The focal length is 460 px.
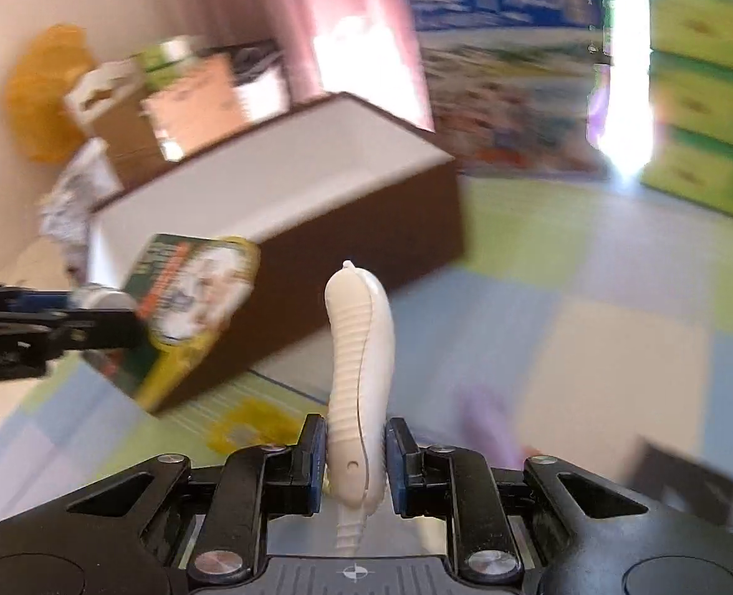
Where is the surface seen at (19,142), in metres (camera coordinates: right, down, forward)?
(-1.171, -0.545, 1.202)

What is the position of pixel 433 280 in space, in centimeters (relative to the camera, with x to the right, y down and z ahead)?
(6.3, -1.6, 43.5)

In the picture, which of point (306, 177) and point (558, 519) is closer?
point (558, 519)

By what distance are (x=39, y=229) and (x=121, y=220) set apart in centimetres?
127.5

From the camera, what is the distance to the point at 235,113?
1.269 m

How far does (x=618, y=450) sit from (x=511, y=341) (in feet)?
0.413

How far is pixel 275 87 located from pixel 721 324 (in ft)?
4.610

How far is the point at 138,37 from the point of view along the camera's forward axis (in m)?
1.460

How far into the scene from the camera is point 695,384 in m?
0.294

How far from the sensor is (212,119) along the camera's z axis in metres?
1.187

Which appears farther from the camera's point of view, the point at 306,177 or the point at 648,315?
the point at 306,177

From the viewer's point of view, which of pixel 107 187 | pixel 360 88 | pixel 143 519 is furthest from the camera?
pixel 360 88

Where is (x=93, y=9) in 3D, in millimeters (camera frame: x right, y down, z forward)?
(-989, -1083, 1259)

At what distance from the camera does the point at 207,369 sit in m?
0.380

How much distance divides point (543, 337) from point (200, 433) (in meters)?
0.297

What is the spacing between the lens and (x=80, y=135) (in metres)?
1.201

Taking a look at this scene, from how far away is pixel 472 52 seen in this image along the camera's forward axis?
1.407 ft

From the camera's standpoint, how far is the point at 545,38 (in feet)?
1.289

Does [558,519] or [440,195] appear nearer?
[558,519]

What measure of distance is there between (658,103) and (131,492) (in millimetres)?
539

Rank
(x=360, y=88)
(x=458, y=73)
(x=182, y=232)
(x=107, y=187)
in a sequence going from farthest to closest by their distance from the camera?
1. (x=360, y=88)
2. (x=107, y=187)
3. (x=182, y=232)
4. (x=458, y=73)

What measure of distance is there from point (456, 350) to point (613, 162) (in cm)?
30.6

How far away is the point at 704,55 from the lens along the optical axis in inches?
12.76
